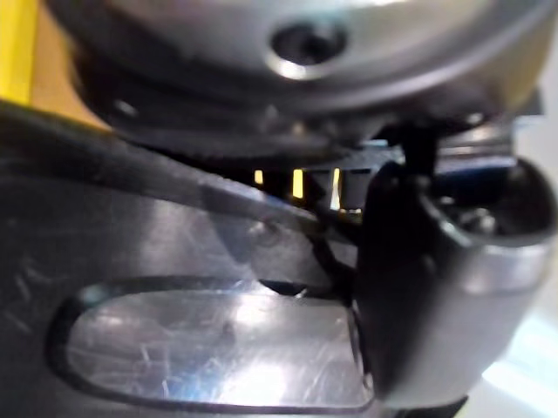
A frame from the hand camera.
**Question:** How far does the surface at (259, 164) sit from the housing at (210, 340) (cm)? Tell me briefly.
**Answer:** Straight line: 5.1 cm.

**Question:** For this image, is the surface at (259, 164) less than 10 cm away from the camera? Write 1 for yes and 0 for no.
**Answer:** 1

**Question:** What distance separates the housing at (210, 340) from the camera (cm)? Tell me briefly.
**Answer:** Somewhere near 7.4 cm.

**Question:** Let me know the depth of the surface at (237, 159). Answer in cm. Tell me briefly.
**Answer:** It's 6.3 cm away.

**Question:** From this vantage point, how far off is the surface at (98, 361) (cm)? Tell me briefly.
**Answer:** I'd estimate 7.0 cm.

